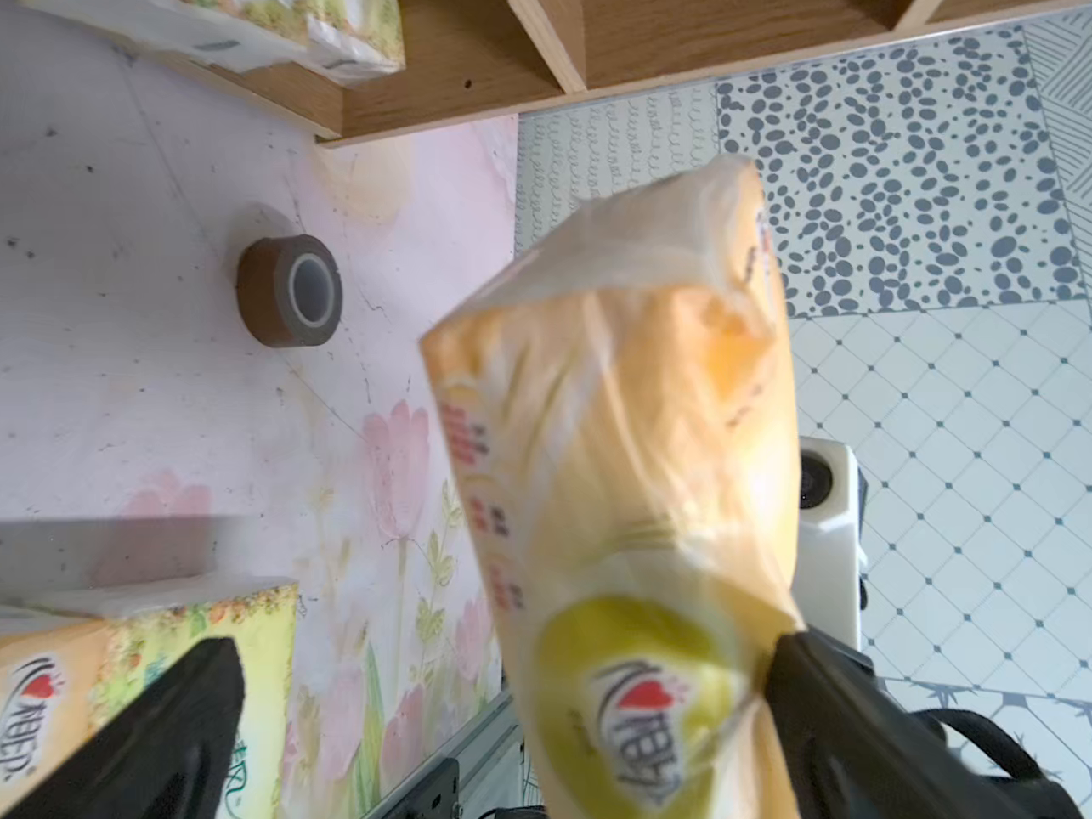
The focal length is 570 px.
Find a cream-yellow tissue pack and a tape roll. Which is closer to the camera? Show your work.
Cream-yellow tissue pack: pixel (610, 369), depth ≈ 7.5 cm
Tape roll: pixel (287, 267), depth ≈ 29.7 cm
Depths: 7.5 < 29.7
Answer: cream-yellow tissue pack
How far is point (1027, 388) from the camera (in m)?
0.58
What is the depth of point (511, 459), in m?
0.08
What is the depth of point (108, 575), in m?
0.23
